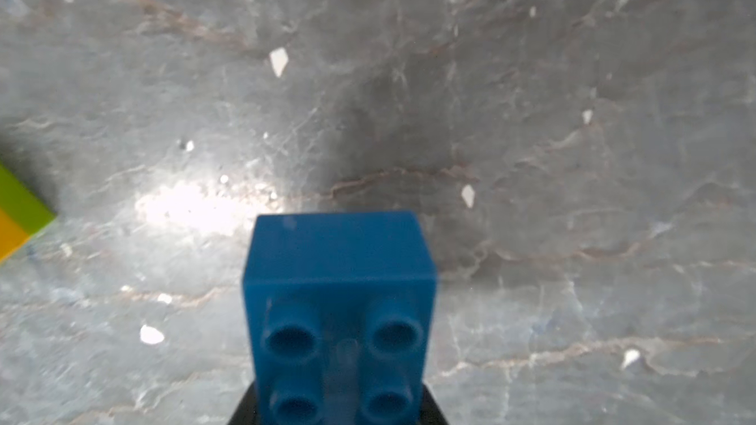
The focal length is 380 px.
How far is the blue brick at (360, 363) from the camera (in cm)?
6.5
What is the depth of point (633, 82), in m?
0.090
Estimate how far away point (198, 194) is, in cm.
10.7
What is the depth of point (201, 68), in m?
0.093
